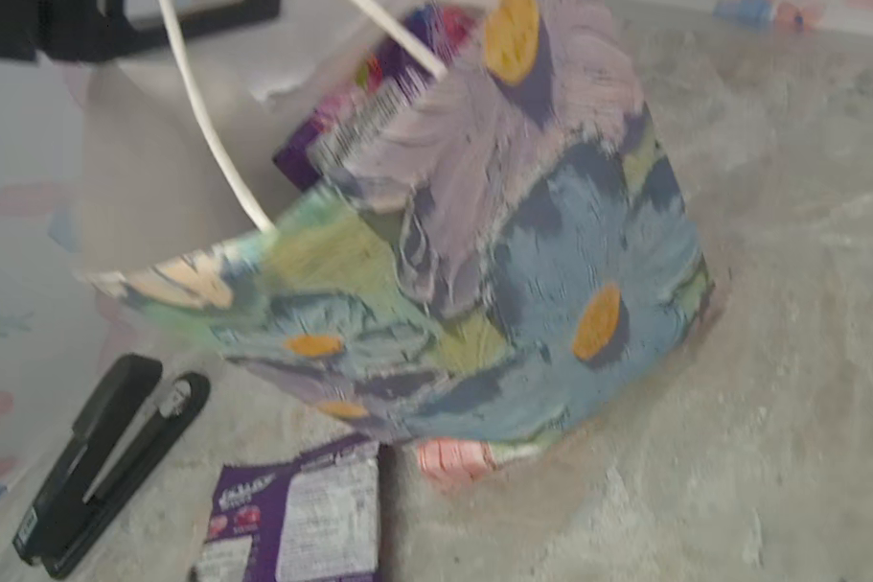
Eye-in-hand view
Question: Suppose the black stapler gets nudged to the right in the picture; would it end up more centred?
Answer: Yes

Question: Would nudging the camera rightward bring the black stapler closer to the middle of the view?
Answer: No

